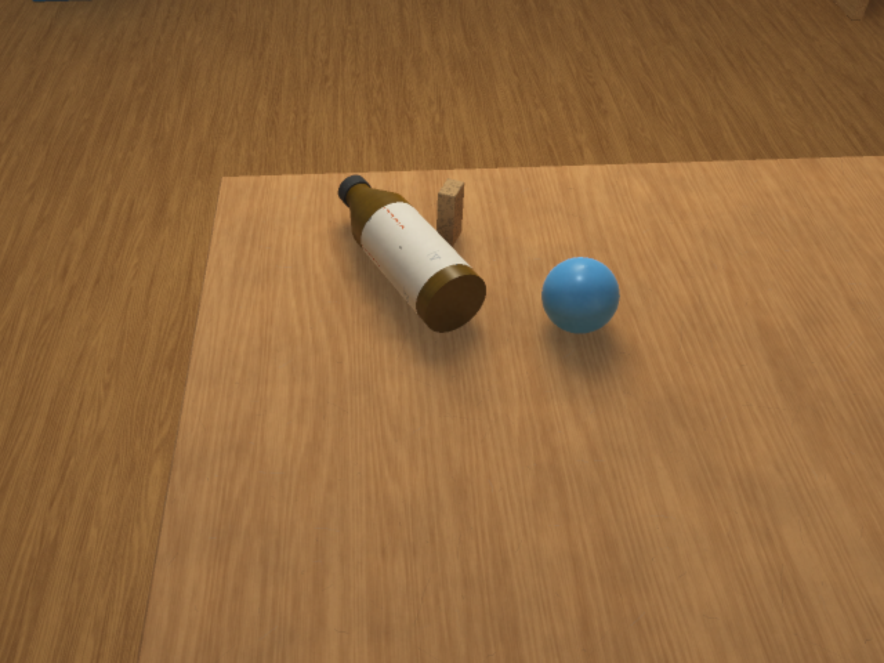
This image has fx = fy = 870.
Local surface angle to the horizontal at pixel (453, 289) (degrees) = 90
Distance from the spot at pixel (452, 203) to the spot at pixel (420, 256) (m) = 0.088
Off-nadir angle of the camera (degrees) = 46
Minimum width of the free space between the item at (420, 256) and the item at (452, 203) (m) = 0.017
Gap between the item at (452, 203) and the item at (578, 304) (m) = 0.111
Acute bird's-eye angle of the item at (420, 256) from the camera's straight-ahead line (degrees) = 33
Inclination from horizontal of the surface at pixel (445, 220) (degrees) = 90
